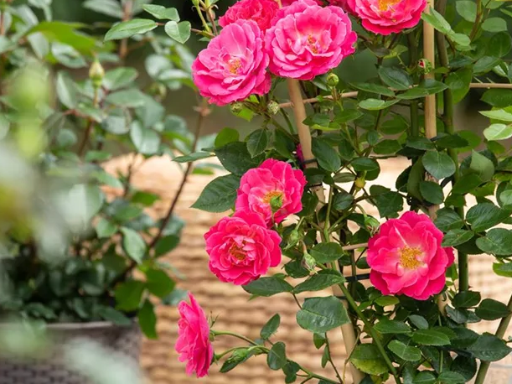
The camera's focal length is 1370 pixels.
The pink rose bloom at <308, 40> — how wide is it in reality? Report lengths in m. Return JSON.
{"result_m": 0.061}

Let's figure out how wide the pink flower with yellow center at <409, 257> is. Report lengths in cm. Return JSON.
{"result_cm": 6.1}

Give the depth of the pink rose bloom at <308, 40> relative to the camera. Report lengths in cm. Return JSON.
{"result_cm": 94.3}

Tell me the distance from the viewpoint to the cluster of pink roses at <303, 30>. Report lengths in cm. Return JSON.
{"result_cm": 95.0}

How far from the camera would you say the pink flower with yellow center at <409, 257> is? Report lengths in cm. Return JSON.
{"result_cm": 96.3}

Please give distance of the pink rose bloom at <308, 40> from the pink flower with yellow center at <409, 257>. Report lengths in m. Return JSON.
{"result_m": 0.168}

